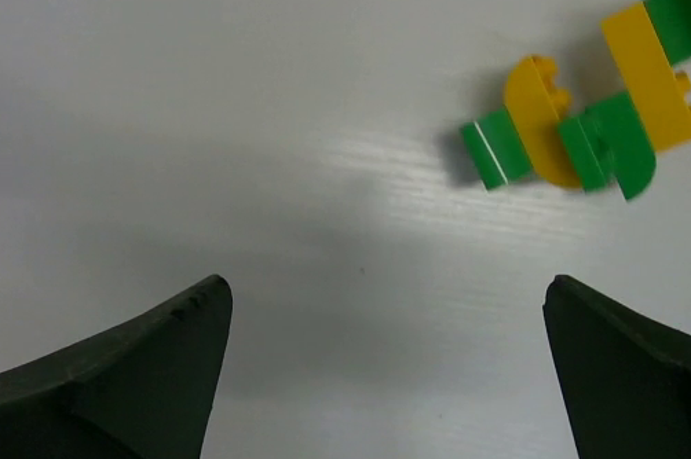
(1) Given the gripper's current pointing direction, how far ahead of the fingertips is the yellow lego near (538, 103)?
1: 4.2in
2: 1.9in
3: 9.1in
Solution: 1
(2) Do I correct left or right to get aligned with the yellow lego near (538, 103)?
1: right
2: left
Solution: 1
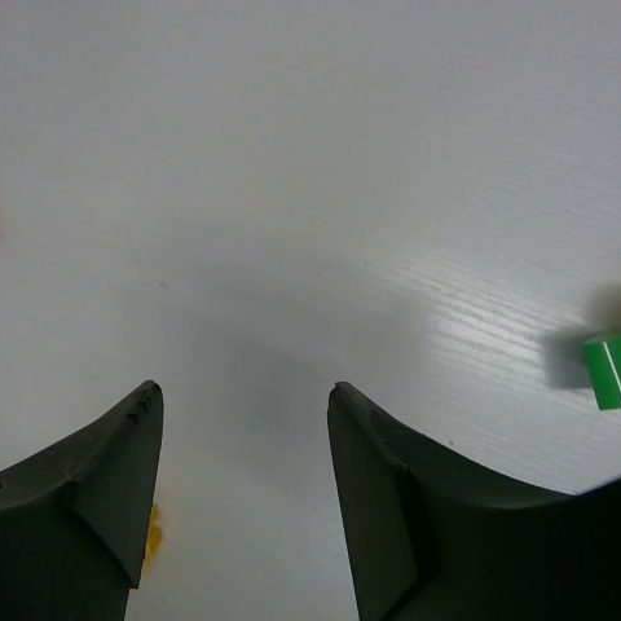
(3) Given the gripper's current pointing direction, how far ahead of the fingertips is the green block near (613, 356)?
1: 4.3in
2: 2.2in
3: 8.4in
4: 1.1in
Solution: 2
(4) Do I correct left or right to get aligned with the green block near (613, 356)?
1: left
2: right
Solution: 2
